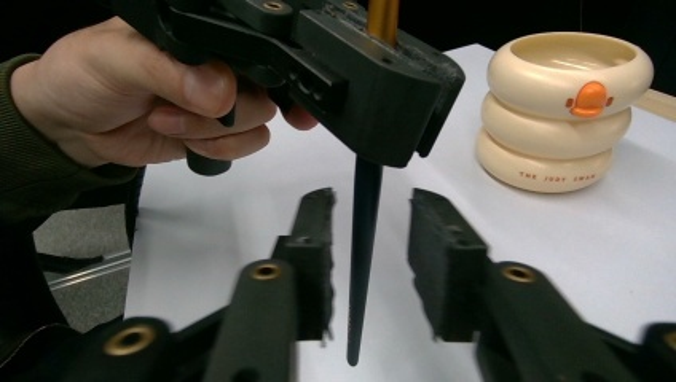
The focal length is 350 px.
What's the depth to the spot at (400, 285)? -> Around 9.0in.
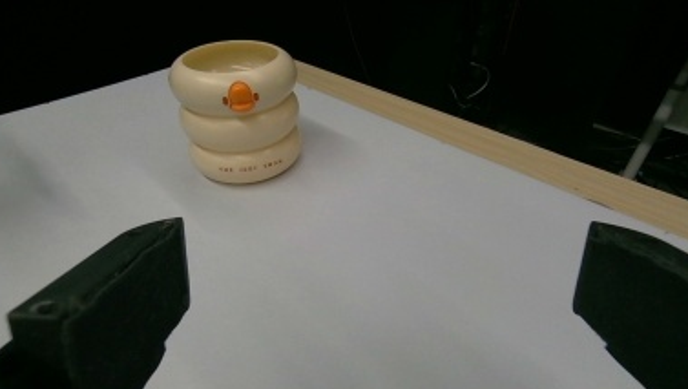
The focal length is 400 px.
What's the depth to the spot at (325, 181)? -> Around 13.9in.
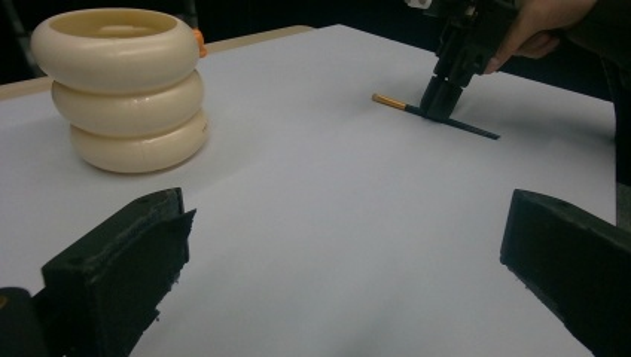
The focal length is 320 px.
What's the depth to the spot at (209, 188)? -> Around 9.8in.
